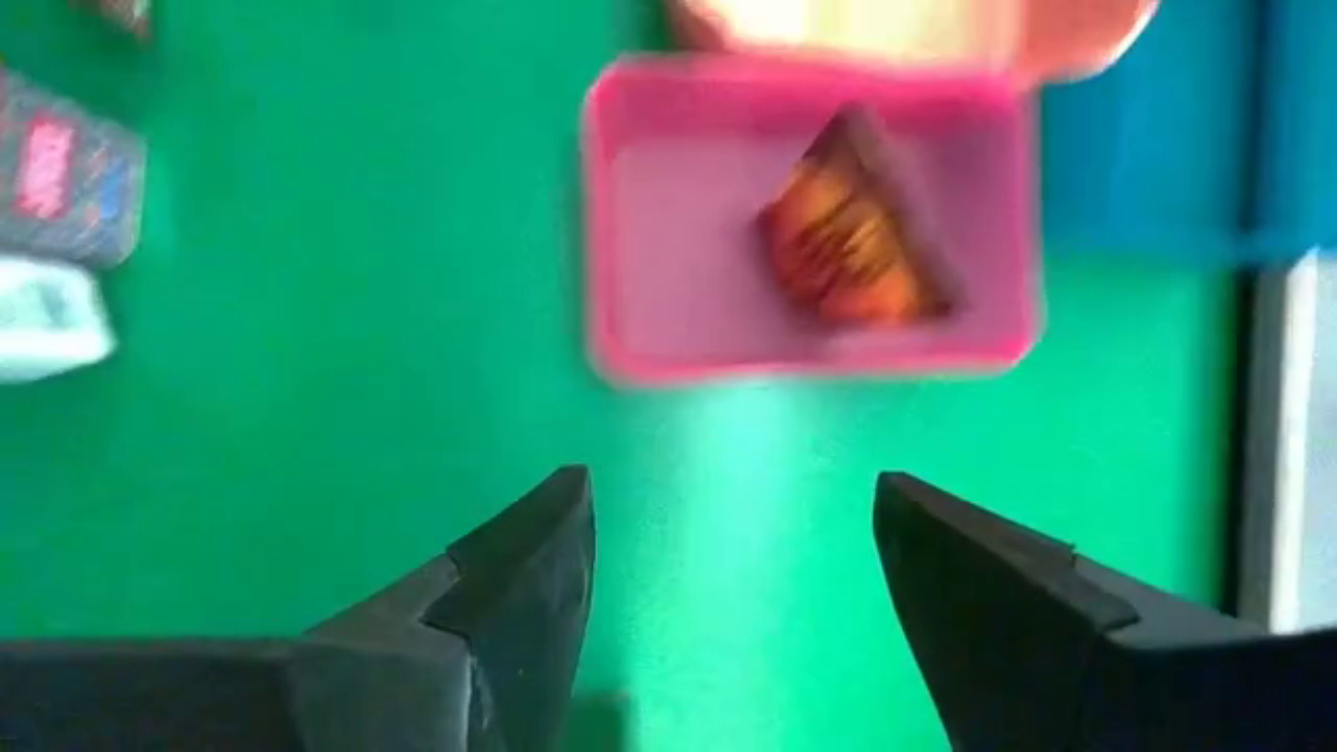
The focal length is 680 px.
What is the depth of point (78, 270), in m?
0.296
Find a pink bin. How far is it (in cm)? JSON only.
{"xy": [702, 124], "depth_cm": 31.9}
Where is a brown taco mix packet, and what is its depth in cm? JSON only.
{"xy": [861, 272], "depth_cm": 27.1}
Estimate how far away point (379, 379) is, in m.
0.323
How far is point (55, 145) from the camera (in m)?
0.263
